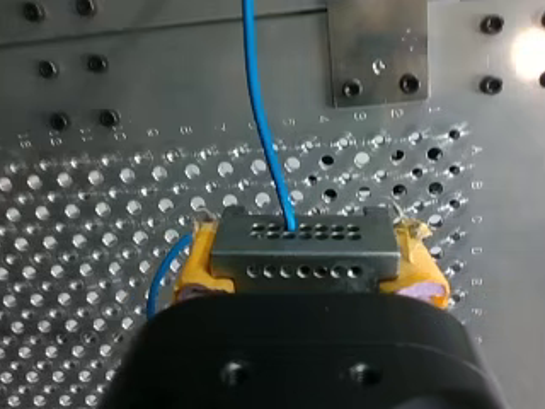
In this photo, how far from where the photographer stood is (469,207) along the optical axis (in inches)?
11.29

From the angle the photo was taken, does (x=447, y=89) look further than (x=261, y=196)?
No

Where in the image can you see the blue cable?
(264, 126)

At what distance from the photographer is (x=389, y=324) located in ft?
0.264

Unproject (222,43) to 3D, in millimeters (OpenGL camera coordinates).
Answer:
(-27, 88, -282)

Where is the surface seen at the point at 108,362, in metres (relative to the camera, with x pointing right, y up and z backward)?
(-0.113, -0.108, -0.359)

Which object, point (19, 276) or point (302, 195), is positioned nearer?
point (302, 195)

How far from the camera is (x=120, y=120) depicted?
305 mm

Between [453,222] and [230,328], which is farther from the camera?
[453,222]

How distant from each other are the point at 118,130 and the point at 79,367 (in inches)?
6.79

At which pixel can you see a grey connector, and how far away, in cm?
(305, 251), 11.4 cm

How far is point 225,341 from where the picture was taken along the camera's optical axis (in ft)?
0.258

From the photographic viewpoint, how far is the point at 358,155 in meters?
0.291

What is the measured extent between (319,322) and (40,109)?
0.922 ft

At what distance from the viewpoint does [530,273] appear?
0.959ft

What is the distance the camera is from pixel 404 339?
0.253 ft

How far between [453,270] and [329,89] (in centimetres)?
13.0

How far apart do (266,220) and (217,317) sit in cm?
4.5

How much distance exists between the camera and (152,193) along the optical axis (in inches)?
12.44

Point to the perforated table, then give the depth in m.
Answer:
(45, 246), 0.339 m
